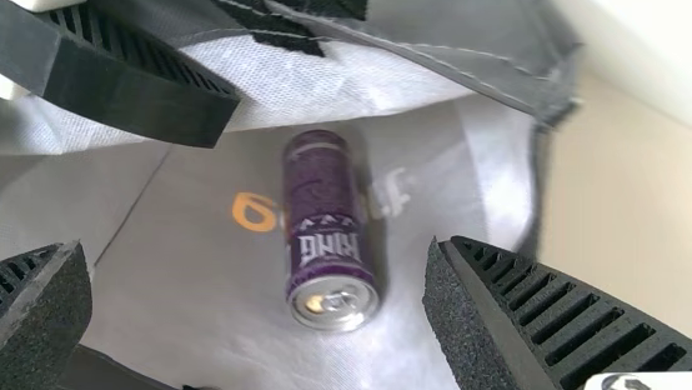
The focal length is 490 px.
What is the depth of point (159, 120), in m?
0.16
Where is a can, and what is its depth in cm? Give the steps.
Position in the image: (324, 224)
Edges: (286, 240), (360, 224)
Span in the image = √((360 - 286)² + (240 - 224)²) = 76 px
Physical span ≈ 4.9 cm
Depth = focal length · physical span / span in the image = 490 · 4.9 / 76 = 31.6 cm
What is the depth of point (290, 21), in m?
0.15
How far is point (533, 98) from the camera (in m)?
0.12
